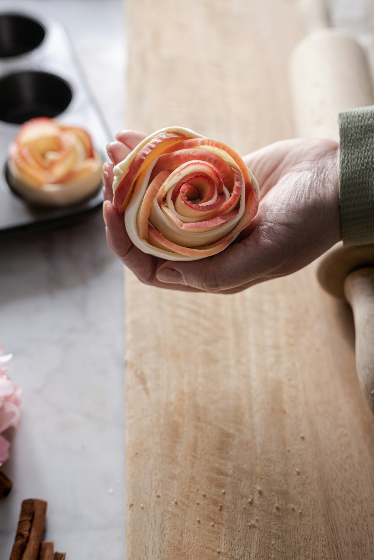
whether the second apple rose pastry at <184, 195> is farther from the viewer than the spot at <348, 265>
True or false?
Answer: false
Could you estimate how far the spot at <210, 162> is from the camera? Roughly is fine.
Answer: Roughly 43 cm from the viewpoint.
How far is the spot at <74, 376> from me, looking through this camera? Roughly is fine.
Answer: Looks like 53 cm.
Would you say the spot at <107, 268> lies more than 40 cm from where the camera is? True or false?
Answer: true
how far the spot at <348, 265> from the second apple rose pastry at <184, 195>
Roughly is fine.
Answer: About 14 cm.
